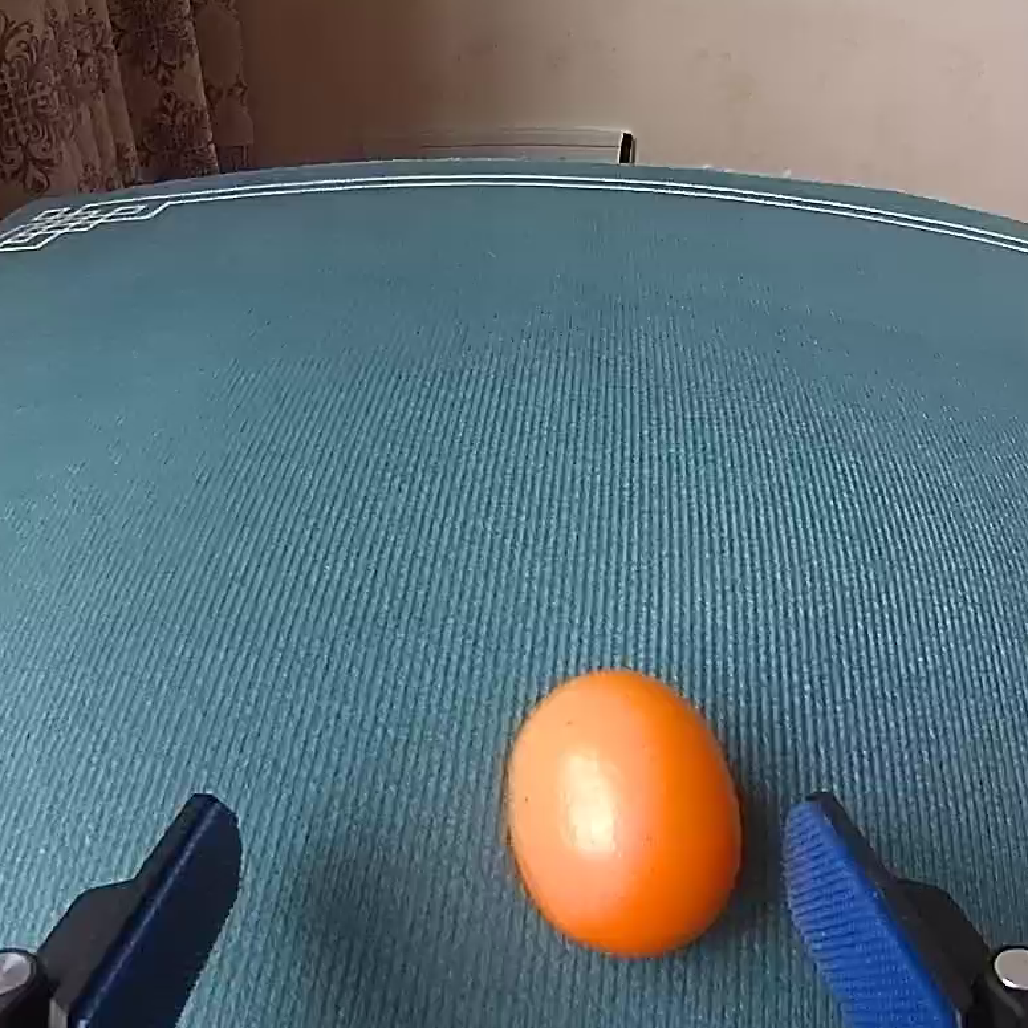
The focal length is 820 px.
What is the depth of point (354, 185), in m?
0.328
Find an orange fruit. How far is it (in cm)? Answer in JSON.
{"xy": [621, 796], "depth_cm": 10.8}
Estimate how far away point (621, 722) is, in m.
0.114
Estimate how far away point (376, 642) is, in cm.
16.2
